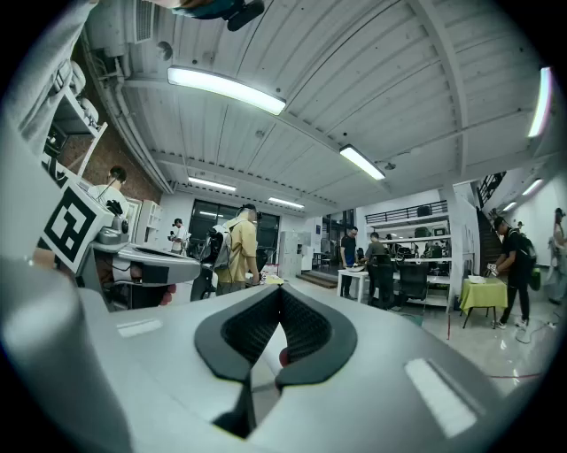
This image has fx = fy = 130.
So how far away from us is the point at (162,220) in this picture? In m, please. 3.55m
I'd like the distance from the camera to the point at (182,147). In m, please. 2.10m
How far back from the lens is the point at (166,194)? In m, please. 3.66m
In this picture, how far from the camera is the point at (205,176)? In m, please. 3.35m
need distance the point at (348,264) to the point at (182,147)
In m, please. 4.31m
Depth check: which is nearer the camera, the point at (348,264) or the point at (205,195)? The point at (348,264)
Does the gap between the lens and the point at (352,107) exceed 0.6m? Yes or no? Yes
What's the straight distance from the point at (162,220) over to the point at (205,176)? In m, please. 2.21m
